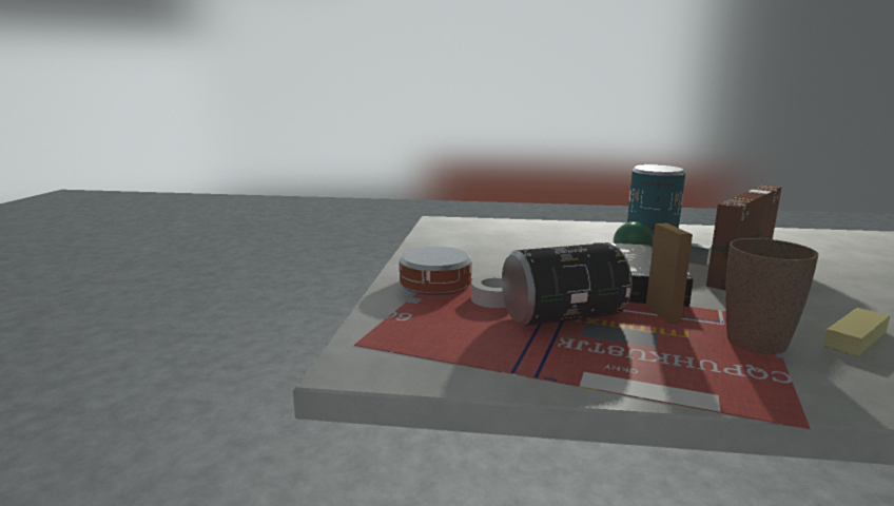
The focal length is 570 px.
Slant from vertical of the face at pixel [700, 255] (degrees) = 0
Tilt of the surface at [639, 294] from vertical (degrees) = 0
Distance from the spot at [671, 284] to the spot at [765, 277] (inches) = 3.7
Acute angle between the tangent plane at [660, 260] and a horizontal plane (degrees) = 90
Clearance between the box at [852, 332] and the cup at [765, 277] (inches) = 1.2
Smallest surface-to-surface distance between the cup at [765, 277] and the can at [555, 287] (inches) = 3.2
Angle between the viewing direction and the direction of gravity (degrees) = 73
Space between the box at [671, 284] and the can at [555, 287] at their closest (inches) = 1.6
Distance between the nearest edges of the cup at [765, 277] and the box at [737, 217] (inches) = 4.2
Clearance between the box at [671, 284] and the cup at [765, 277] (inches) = 1.3
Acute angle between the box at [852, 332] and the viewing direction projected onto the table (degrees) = 50
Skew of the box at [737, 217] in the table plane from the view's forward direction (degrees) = 42
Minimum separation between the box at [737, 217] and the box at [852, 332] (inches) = 4.9
